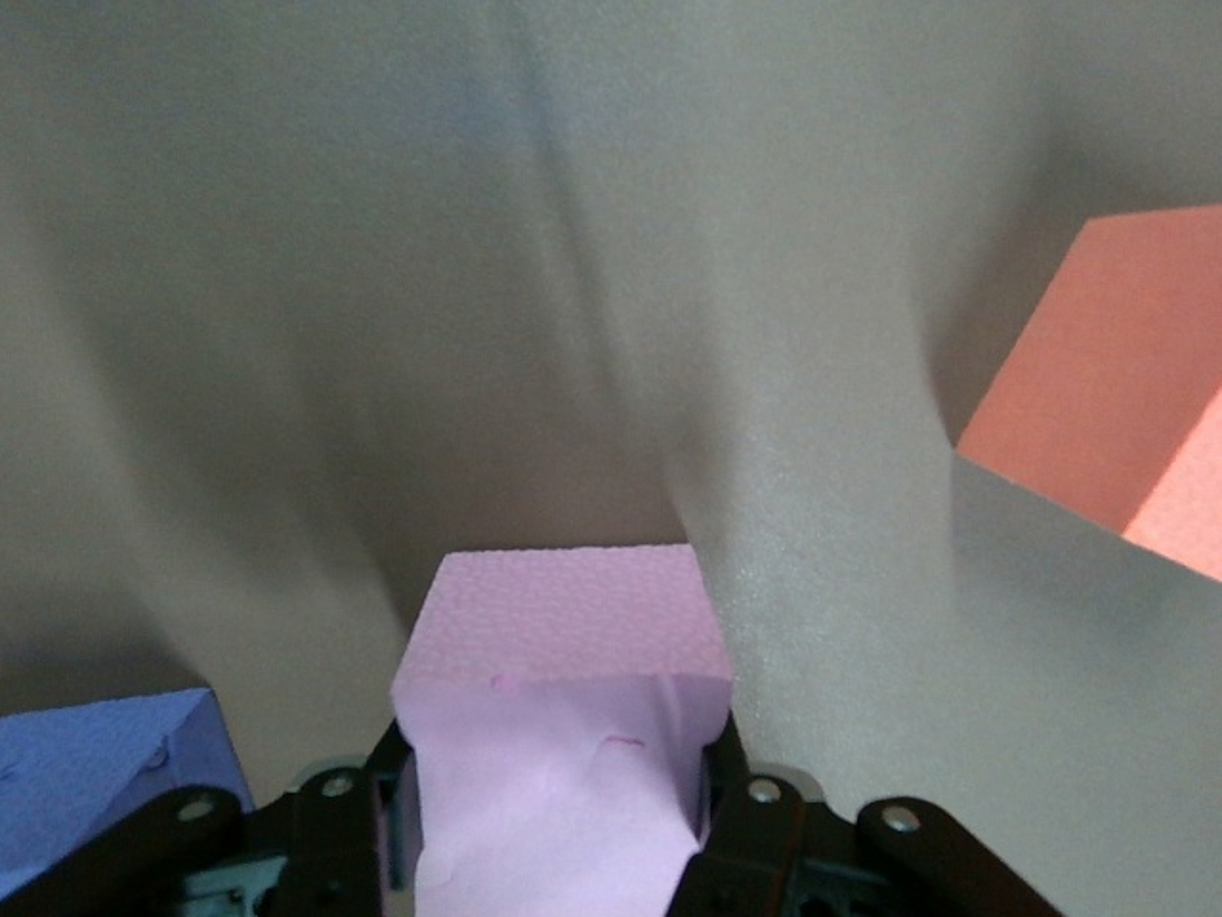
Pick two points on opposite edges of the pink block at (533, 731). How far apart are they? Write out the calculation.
Real size ≈ 5.5 cm
Endpoints: (405, 731), (718, 731)
Size in pixels = 718 - 405 = 313 px
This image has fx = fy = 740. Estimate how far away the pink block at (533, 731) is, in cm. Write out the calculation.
Depth = focal length * real size / size in pixels = 740 * 5.5 / 313 = 13.0 cm
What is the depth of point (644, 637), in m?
0.138
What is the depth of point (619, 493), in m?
0.180
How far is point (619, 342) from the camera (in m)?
0.171
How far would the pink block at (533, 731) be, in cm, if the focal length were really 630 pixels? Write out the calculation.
Depth = focal length * real size / size in pixels = 630 * 5.5 / 313 = 11.1 cm
